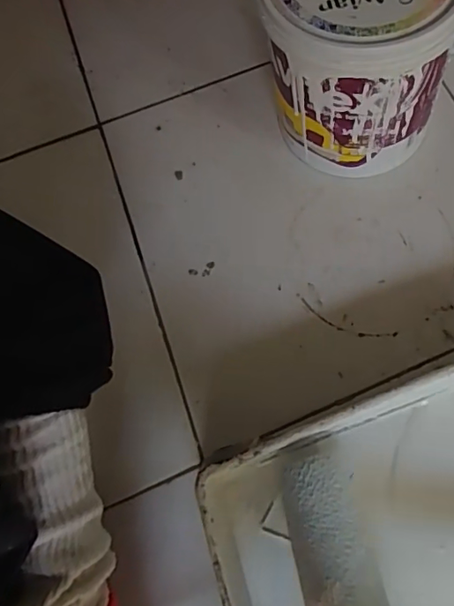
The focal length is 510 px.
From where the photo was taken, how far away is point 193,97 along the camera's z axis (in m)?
0.60

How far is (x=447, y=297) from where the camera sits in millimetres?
491

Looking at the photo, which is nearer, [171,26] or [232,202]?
[232,202]

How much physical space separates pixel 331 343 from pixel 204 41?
0.42m

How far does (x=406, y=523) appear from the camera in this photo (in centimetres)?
43.1

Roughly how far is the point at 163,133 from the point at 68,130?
110 mm

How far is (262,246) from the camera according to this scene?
0.54 metres

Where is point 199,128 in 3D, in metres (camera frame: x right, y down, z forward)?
(-0.032, -0.207, 0.590)

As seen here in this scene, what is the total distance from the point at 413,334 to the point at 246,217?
21.5cm

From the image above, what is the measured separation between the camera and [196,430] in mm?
512

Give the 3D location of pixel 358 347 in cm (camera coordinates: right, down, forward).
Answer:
(12.9, 4.2, 49.8)

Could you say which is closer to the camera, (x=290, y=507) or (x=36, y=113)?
(x=290, y=507)

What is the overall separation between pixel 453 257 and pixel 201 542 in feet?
1.16

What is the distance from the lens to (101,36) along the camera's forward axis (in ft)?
2.19

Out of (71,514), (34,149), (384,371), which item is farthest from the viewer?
(34,149)

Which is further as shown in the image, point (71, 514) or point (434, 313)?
point (434, 313)

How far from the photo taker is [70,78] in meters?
0.62

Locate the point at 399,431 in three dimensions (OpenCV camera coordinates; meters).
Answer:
(0.148, 0.107, 0.441)

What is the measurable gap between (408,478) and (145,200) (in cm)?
38.6

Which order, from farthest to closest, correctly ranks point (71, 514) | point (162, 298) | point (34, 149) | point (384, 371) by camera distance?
point (34, 149)
point (162, 298)
point (384, 371)
point (71, 514)

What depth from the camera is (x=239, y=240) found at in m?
0.55

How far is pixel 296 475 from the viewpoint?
40.5 cm

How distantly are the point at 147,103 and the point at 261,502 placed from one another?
454 mm
